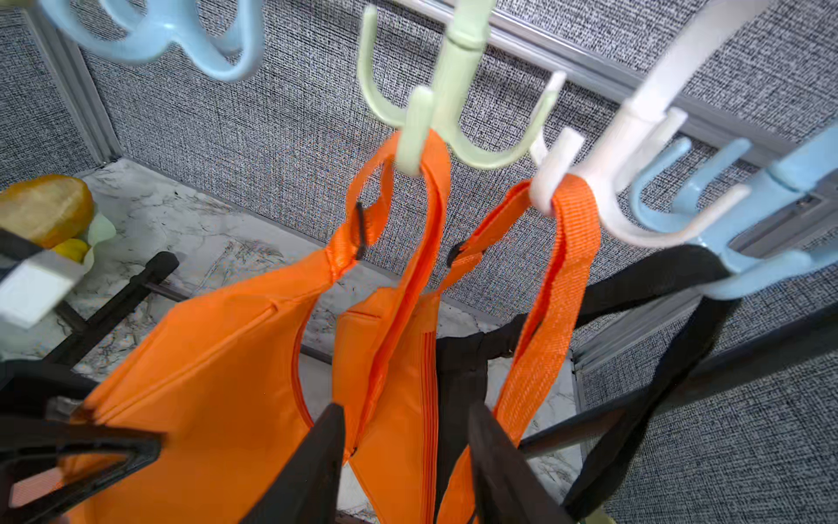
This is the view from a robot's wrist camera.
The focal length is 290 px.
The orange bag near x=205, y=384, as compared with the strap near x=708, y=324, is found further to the left in the image.
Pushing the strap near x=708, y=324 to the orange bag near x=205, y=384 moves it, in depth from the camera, farther
